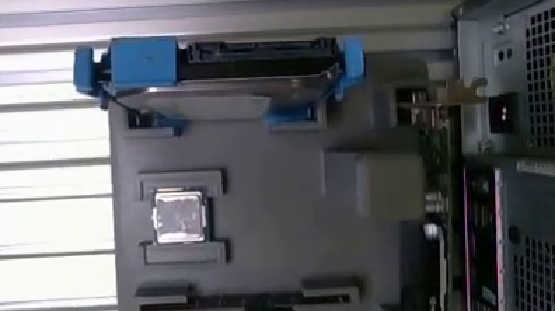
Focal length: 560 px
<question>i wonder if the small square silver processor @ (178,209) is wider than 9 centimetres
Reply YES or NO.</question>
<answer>NO</answer>
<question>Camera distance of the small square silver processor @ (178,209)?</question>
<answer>about 35.9 centimetres</answer>
